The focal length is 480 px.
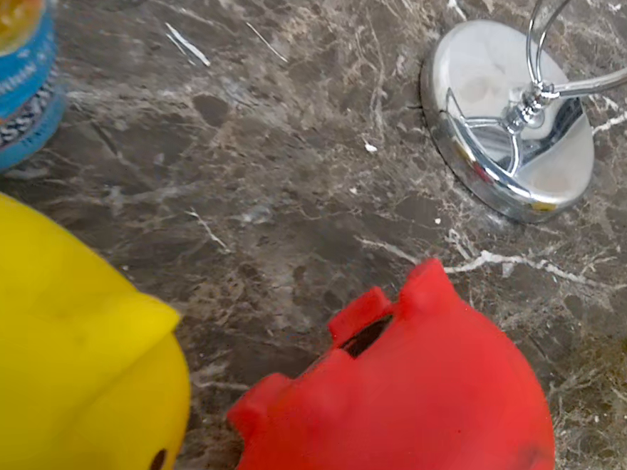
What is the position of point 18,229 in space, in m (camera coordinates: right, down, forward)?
(-0.065, -0.001, 0.131)

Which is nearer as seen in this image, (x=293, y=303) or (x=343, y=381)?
(x=343, y=381)

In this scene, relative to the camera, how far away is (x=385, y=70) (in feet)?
1.028

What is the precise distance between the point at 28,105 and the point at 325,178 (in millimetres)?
125

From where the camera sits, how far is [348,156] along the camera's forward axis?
10.99 inches

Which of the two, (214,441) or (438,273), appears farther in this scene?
(214,441)

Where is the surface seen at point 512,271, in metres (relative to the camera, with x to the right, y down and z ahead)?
(0.128, 0.022, 0.287)

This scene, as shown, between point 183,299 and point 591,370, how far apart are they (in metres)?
0.246

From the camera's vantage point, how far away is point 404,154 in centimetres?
29.3

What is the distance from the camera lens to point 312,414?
13.6cm

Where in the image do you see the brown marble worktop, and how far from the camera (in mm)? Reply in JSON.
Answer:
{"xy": [271, 191], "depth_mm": 256}

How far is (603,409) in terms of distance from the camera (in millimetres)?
270

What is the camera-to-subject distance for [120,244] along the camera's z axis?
0.225m

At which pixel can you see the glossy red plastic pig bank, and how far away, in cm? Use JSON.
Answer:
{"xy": [390, 429], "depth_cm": 12.9}

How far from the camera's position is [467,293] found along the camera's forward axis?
0.885 ft

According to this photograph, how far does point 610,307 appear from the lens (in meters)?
0.304

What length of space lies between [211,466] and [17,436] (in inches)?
4.28

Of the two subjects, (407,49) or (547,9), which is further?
(547,9)

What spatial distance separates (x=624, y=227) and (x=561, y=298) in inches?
4.29
